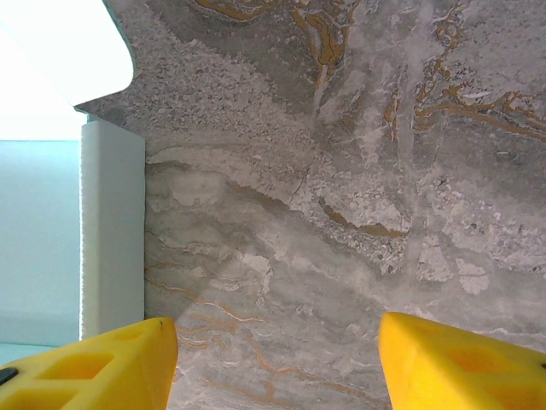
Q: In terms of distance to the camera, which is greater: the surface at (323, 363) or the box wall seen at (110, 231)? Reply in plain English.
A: I think the surface at (323, 363).
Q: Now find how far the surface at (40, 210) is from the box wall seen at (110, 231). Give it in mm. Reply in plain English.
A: They're about 63 millimeters apart.
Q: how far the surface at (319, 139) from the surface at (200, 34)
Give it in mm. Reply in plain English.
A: Looks like 70 millimeters.
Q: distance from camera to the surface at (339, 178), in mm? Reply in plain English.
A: The depth is 143 millimeters.
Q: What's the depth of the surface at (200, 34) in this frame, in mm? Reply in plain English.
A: 146 millimeters.
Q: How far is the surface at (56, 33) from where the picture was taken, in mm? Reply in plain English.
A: Estimated at 82 millimeters.
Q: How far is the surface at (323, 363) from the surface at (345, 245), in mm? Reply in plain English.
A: Roughly 54 millimeters in a straight line.
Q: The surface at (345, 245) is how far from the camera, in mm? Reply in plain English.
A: 144 millimeters.
